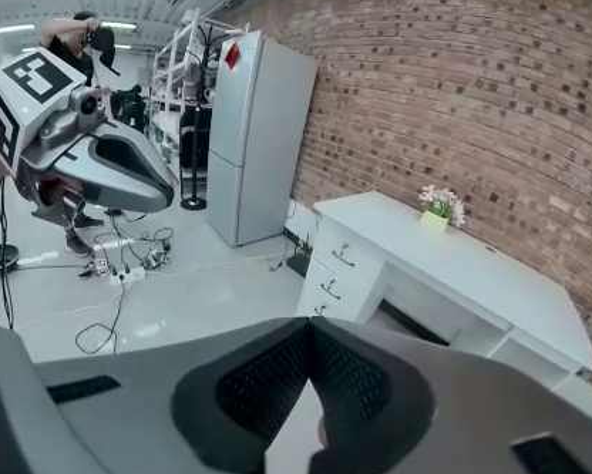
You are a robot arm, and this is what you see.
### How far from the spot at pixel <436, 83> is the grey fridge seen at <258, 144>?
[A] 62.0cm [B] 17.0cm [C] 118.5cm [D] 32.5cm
[C]

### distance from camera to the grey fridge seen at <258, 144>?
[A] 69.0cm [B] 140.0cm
[B]

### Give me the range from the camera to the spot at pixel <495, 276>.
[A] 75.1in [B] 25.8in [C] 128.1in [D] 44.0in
[B]

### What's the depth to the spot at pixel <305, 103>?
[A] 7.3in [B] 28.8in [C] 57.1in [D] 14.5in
[C]

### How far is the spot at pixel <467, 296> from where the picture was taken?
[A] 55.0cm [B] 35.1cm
[A]

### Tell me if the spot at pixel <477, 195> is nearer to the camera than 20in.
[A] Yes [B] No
[B]

